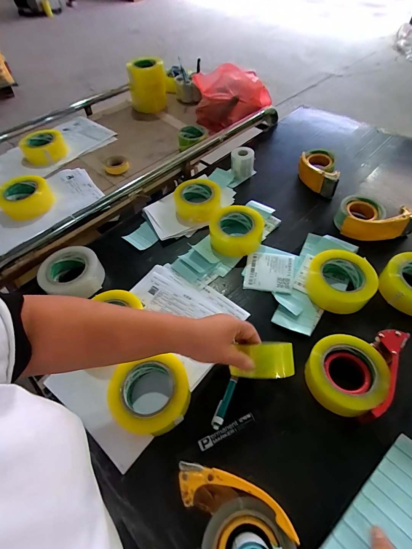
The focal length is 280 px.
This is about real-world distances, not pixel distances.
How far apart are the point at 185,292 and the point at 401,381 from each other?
1.414 feet

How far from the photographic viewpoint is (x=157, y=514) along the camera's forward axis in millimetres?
413

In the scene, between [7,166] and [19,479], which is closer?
[19,479]

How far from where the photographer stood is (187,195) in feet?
2.637

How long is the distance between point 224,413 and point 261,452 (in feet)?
0.263

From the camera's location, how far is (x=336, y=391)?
1.436ft

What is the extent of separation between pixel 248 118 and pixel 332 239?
0.528 metres

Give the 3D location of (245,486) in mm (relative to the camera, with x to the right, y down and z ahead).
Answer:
(52, 277, 368)

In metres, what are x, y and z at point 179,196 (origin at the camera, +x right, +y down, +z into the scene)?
(-0.075, -0.218, 0.786)

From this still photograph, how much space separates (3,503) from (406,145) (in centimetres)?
120.7

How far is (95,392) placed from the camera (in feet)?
1.662

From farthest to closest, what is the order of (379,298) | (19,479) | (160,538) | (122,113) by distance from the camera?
(122,113) → (379,298) → (160,538) → (19,479)

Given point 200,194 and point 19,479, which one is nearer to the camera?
point 19,479

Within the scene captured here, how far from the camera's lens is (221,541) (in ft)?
1.141

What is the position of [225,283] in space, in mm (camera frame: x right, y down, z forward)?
(44, 20, 643)

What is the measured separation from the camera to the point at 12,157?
84.7cm

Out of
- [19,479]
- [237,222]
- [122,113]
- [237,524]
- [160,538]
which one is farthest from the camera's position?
[122,113]

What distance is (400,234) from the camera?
0.675 metres

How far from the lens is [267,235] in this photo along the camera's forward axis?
723 mm

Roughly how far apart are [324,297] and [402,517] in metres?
0.343

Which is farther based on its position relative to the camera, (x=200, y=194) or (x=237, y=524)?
(x=200, y=194)

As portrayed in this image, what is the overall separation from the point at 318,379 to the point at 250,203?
49.8 centimetres

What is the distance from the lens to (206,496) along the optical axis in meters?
0.408
